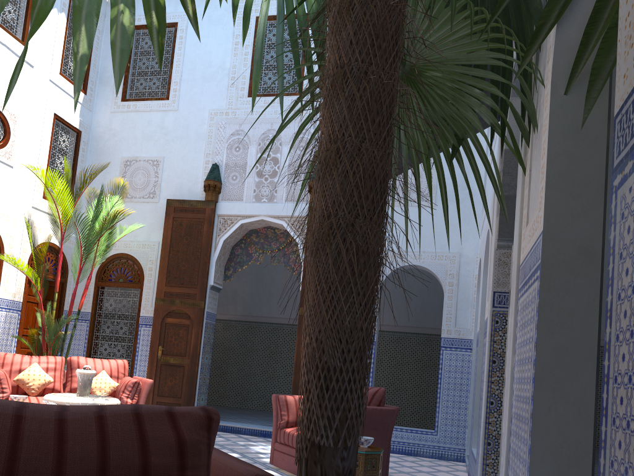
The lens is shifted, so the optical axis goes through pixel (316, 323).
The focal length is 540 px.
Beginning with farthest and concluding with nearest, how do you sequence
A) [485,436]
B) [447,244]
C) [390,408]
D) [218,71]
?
[218,71], [447,244], [390,408], [485,436]

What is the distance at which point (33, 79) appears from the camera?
567 centimetres

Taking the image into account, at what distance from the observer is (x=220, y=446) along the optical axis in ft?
16.0

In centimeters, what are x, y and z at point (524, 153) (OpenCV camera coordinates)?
(75, -62, 197)

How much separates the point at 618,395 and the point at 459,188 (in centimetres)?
511

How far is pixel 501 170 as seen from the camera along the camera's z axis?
10.4 feet

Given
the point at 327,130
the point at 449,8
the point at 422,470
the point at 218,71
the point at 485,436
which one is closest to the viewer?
the point at 327,130

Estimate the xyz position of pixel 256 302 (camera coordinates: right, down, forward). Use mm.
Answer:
(-937, -322, 8332)

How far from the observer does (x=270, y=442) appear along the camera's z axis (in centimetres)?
541

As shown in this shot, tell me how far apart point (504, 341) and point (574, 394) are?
170cm

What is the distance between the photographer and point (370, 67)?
1.00 metres

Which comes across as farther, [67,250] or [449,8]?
[67,250]

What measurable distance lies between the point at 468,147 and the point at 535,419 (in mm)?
1162

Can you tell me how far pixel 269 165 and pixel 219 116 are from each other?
880 mm

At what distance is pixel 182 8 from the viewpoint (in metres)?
6.50

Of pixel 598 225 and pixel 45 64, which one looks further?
pixel 45 64

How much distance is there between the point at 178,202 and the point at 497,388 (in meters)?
4.34

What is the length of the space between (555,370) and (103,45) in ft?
23.5

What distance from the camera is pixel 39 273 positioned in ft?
17.0

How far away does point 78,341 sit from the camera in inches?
250

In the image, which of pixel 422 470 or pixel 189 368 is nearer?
pixel 422 470

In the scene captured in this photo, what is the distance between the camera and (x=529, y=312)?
163cm

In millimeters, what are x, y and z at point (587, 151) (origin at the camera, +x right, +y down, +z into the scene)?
(733, -467, 1471)
